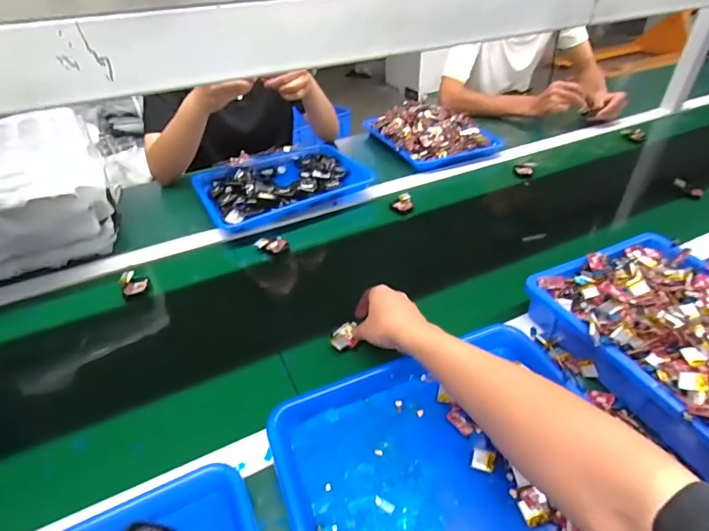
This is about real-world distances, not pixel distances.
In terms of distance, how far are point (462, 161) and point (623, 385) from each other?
597mm

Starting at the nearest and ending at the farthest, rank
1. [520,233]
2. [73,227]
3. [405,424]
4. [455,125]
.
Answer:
[405,424] < [73,227] < [455,125] < [520,233]

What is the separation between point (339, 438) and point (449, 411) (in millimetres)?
126

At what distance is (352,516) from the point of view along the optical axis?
38.0 cm

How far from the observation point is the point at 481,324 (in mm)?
1736

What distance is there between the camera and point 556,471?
303mm

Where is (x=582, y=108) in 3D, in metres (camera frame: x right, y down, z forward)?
(0.579, -0.400, 1.044)

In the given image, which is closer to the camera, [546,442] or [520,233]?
[546,442]

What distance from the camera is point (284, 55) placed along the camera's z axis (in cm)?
25.3

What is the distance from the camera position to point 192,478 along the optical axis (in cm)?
39.0

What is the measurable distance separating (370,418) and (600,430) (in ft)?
0.77

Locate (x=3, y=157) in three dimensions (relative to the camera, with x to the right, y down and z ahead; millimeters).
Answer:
(-523, -161, 612)

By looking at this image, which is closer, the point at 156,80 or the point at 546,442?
the point at 156,80

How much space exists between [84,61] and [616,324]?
530mm

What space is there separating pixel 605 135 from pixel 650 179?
322 millimetres

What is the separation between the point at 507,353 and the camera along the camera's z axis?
51.2 cm

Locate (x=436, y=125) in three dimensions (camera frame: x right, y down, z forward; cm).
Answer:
(18.9, -32.0, 94.1)

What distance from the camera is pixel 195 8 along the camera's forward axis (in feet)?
0.72

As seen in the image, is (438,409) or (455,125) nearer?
(438,409)

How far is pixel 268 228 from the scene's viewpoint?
75.5 cm

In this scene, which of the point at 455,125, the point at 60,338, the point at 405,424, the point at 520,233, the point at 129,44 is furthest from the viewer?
the point at 520,233

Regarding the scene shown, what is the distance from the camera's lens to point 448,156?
2.954 ft

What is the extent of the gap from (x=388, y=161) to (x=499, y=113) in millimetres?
354
